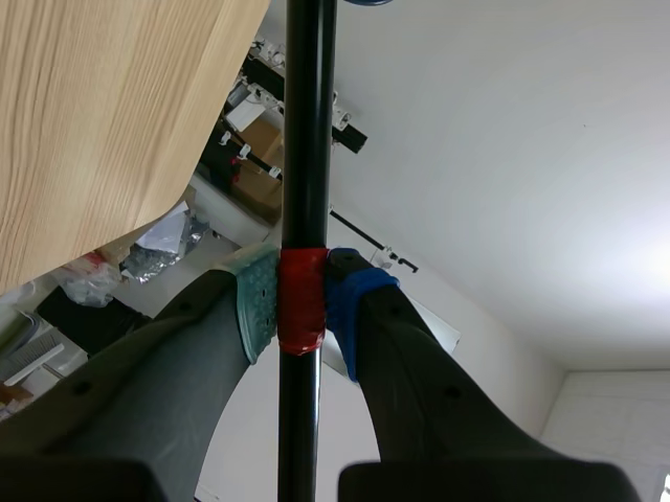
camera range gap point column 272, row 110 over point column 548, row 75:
0.90 m
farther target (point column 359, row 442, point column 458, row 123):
point column 359, row 442
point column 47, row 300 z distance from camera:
2.01 m
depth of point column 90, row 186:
0.31 m
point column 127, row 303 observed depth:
2.20 m
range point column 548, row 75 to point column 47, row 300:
2.36 m
